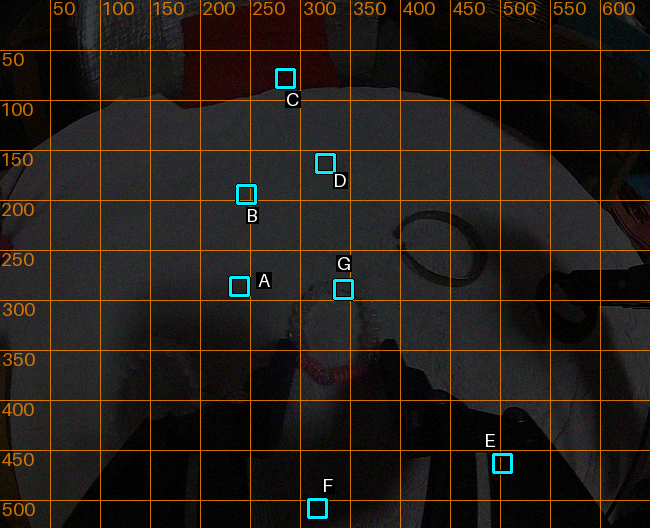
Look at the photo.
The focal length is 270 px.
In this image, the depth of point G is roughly 14.7 centimetres.
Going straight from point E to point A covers 14.8 centimetres.
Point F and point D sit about 24.8 centimetres from each other.
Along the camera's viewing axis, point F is 7.6 centimetres out.
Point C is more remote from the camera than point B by 33.8 centimetres.
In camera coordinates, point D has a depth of 23.6 centimetres.
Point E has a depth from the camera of 4.7 centimetres.
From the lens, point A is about 14.9 centimetres away.
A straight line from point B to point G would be 11.6 centimetres long.
